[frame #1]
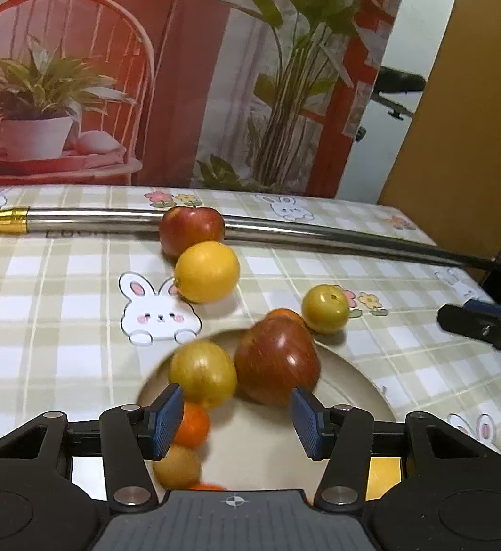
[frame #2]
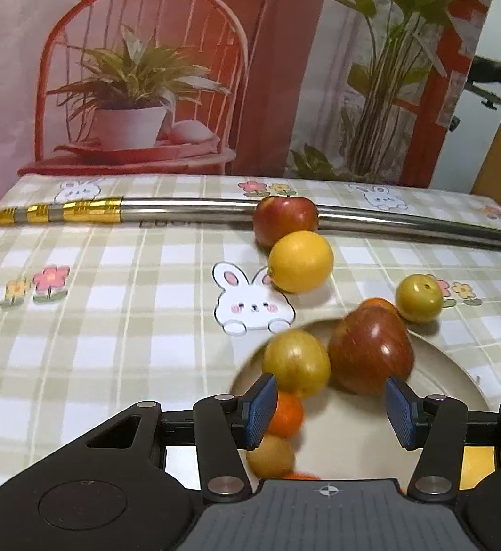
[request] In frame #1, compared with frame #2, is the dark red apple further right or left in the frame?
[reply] left
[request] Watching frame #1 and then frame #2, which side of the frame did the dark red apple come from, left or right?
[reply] left
